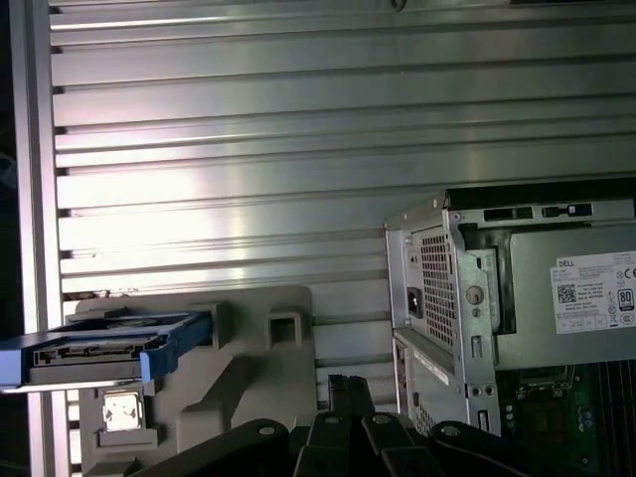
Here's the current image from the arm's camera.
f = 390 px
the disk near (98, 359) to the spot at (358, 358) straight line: 23 centimeters
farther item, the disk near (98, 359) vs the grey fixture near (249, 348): The grey fixture
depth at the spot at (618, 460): 35 centimeters
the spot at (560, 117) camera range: 39 centimeters
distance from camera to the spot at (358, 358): 37 centimeters
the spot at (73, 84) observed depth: 38 centimeters
